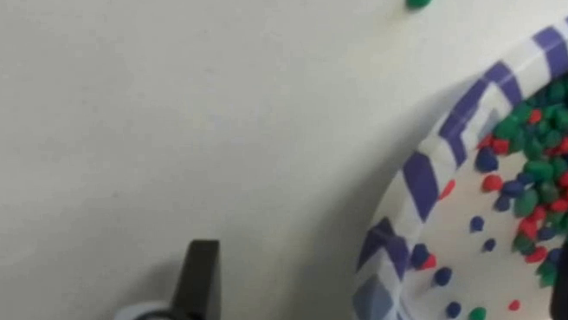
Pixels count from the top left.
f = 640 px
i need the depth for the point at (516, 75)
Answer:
About 5.9 inches.
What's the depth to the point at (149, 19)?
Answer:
About 5.9 inches.
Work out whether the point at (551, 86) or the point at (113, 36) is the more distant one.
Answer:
The point at (551, 86).
